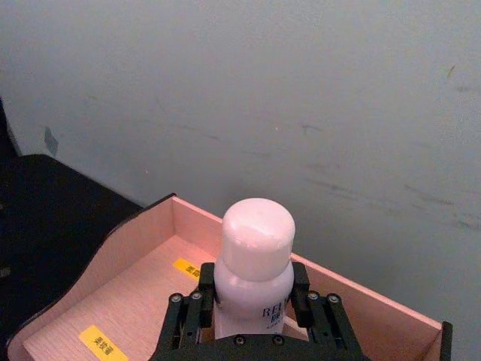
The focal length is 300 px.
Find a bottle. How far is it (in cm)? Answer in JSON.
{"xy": [252, 270], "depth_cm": 13.4}
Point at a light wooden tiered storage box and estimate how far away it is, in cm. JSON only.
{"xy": [122, 291], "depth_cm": 28.6}
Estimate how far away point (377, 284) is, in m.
0.336
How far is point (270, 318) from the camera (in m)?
0.146
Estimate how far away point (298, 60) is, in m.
0.283
